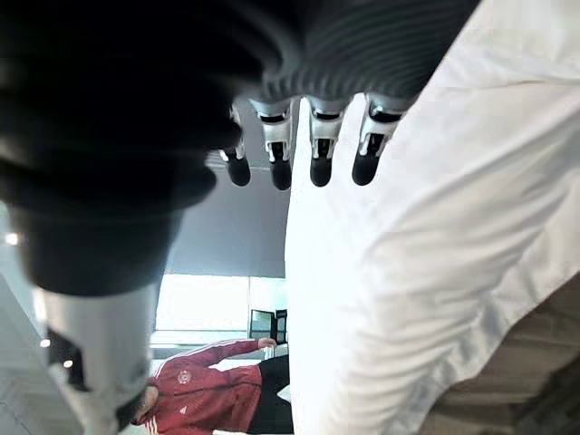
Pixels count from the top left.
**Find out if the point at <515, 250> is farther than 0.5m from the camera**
no

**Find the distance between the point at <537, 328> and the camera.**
0.323m

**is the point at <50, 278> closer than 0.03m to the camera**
no

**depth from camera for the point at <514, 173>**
0.204m

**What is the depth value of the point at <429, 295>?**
0.292m

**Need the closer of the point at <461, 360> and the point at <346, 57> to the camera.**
the point at <346, 57>

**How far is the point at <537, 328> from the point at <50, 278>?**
0.445m

